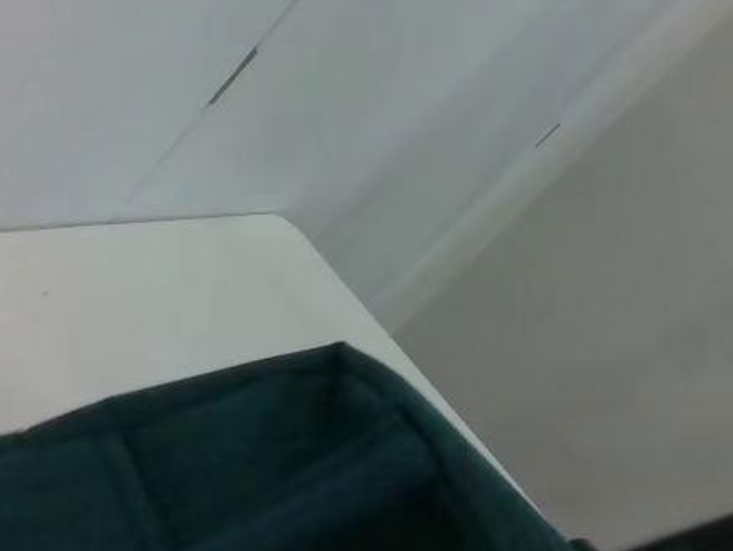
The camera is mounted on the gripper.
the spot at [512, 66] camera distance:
96 cm
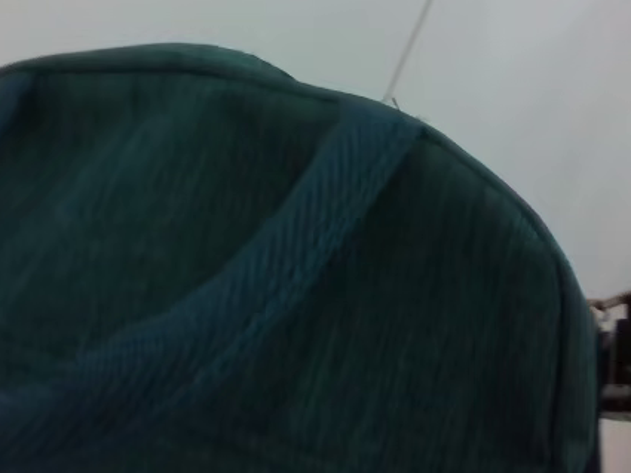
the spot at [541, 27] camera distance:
91 cm
